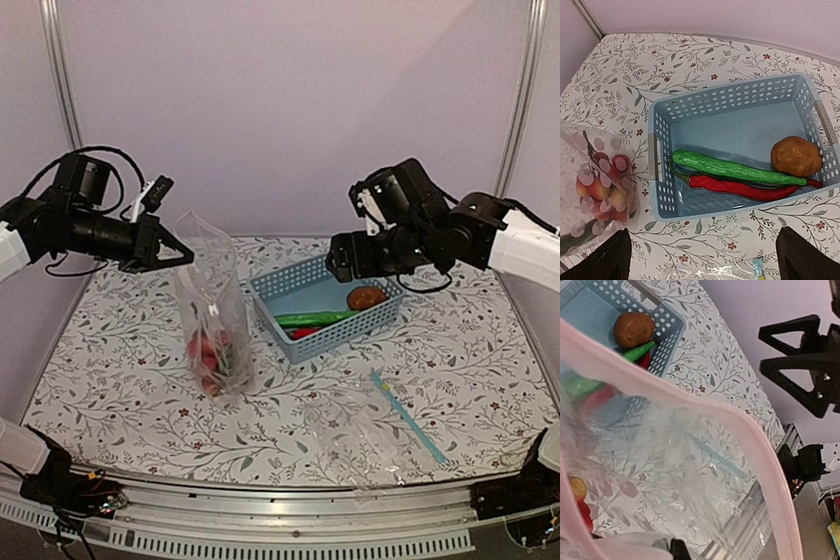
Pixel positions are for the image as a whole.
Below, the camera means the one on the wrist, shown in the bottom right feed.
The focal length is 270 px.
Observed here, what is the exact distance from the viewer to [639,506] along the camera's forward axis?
1.356 feet

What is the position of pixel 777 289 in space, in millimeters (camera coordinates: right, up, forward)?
(233, 373, 714)

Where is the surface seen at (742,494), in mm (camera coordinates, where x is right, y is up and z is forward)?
(98, -166, 599)

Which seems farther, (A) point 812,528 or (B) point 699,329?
(A) point 812,528

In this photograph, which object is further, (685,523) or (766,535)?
(766,535)

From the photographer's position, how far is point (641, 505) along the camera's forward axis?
41.6cm

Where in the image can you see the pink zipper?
[678,395]

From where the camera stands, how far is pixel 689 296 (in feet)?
2.294

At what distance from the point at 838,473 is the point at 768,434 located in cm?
35.0

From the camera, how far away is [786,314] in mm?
732

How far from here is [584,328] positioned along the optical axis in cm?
42.6

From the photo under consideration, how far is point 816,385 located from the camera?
0.251m

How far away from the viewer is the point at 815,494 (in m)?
0.875

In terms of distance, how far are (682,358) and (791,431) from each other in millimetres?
469

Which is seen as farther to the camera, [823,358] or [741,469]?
[741,469]

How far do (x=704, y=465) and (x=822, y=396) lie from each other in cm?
33.1

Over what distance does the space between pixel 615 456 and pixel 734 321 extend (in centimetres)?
60.6

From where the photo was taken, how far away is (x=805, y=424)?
0.868 meters
